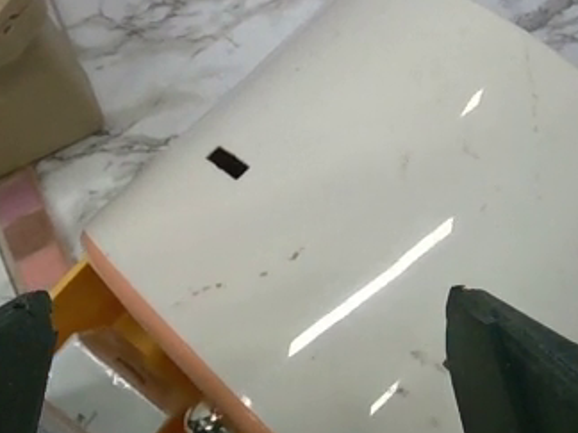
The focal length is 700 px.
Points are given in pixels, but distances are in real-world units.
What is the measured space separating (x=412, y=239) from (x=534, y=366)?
130 mm

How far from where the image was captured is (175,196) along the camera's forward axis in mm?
260

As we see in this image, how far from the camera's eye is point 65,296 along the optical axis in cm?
33.1

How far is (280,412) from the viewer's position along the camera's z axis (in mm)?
217

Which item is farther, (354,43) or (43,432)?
(354,43)

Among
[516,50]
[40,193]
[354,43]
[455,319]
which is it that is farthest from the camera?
[40,193]

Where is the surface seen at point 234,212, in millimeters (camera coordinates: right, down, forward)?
(-19, -1, 246)

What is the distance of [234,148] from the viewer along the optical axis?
26.2 cm

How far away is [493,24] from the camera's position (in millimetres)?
253

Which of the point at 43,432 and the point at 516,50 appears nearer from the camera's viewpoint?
the point at 43,432

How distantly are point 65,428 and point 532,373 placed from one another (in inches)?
4.28

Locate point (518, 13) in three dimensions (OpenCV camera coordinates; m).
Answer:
(0.175, -0.155, 0.535)

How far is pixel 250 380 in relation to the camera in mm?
220

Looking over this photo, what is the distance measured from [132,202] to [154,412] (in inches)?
3.65

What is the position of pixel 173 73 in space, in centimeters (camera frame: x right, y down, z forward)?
(-9.2, -11.4, 55.7)

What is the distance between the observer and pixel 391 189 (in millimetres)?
237

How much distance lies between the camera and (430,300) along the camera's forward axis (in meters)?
0.226

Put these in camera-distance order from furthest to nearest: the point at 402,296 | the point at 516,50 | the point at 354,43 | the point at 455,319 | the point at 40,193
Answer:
the point at 40,193
the point at 354,43
the point at 516,50
the point at 402,296
the point at 455,319

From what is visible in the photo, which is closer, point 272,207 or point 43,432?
point 43,432

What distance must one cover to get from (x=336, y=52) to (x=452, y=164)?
0.068 m

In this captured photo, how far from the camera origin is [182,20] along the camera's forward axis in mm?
573

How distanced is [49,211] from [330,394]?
1.223 ft

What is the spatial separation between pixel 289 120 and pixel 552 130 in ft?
0.302
